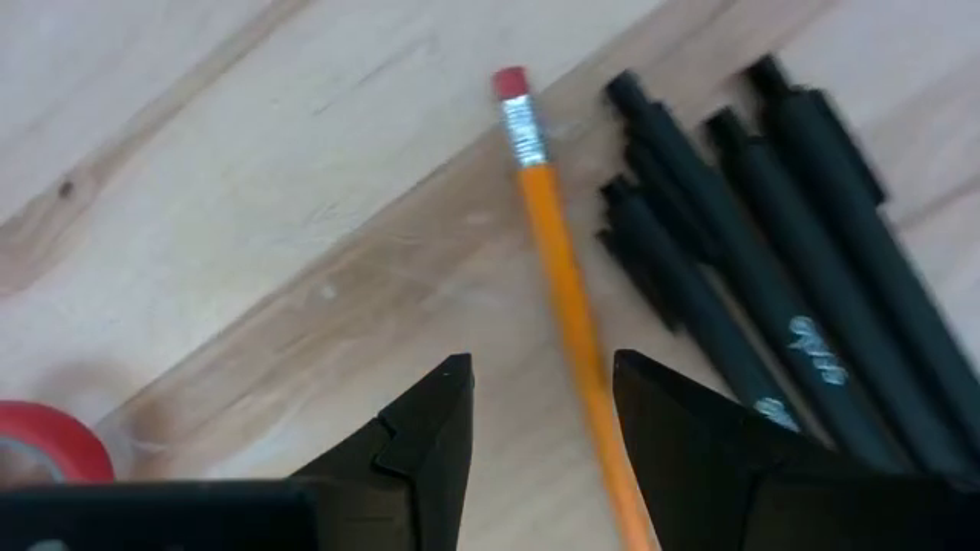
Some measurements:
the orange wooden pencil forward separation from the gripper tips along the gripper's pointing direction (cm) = 0.5
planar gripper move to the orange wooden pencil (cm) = 0.6 right, 1.6 up
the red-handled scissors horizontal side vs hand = left
